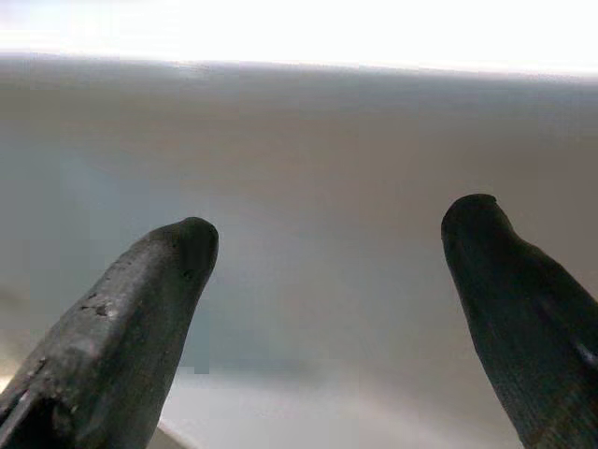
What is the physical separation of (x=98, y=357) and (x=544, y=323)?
0.225 ft

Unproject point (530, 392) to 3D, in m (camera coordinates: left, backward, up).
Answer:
(-0.041, -0.066, -0.030)

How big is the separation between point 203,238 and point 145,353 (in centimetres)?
3.3

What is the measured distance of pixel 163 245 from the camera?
0.243 ft

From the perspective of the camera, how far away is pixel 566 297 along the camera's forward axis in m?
0.060

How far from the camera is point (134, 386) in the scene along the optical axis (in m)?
0.061

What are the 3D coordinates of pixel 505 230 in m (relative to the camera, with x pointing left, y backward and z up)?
(-0.044, -0.080, -0.002)

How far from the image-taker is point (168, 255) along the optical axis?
0.072 meters

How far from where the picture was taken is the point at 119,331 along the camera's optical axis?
2.24 inches

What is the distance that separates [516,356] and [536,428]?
0.011 m

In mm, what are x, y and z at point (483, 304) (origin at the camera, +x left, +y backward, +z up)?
(-38, -77, -17)

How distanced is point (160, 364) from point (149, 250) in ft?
0.070

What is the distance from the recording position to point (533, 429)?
0.064 meters

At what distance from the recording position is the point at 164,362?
72 millimetres

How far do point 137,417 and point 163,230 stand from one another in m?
0.036

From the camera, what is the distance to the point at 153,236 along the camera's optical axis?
0.079 meters

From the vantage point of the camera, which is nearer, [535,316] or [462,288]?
[535,316]

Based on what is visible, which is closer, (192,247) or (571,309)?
(571,309)

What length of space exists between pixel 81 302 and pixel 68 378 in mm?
14

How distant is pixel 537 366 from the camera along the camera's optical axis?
0.064m
